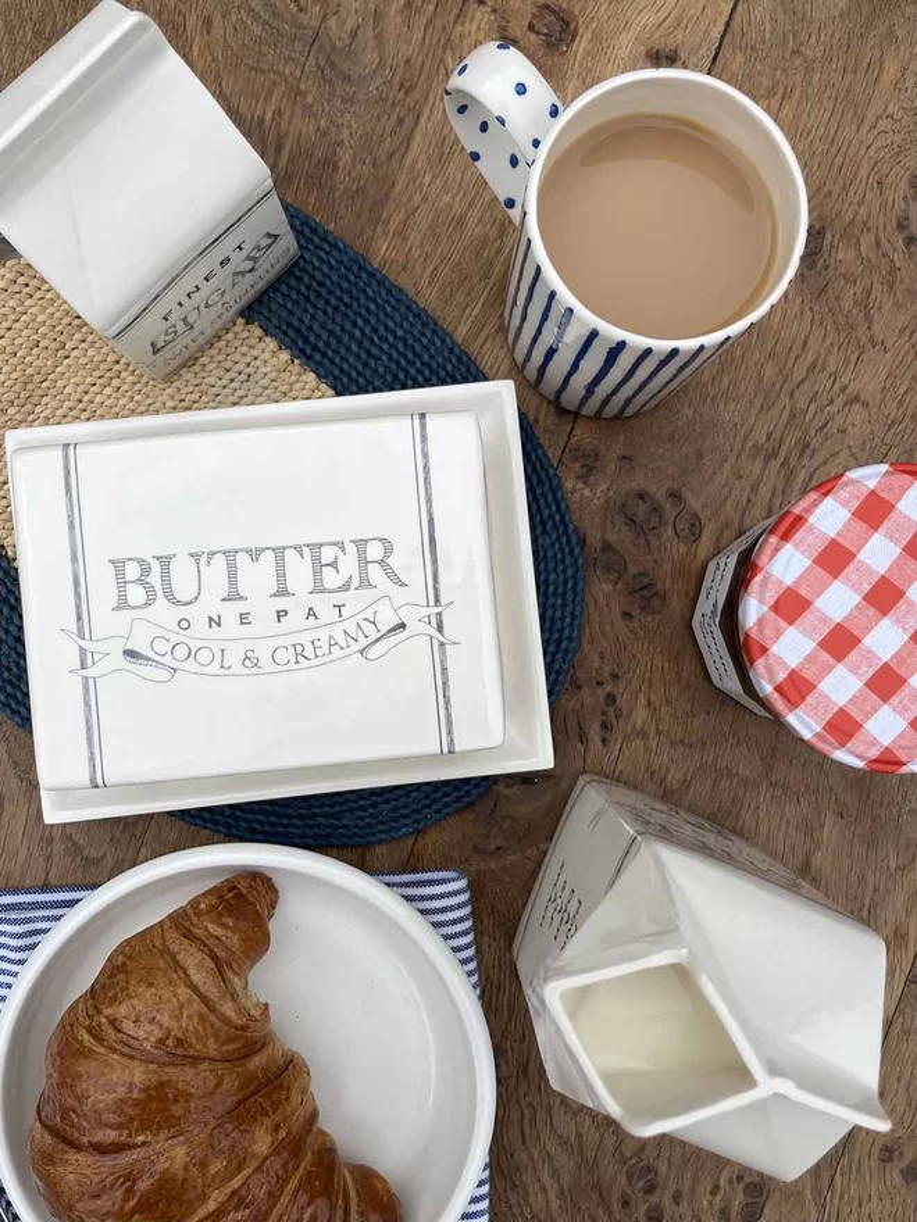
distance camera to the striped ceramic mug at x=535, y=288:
418 mm.
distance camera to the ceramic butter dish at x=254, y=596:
394 mm.
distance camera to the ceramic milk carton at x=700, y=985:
365 mm.
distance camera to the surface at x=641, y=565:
504 mm.
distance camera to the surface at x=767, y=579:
420 mm.
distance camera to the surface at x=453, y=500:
400 mm.
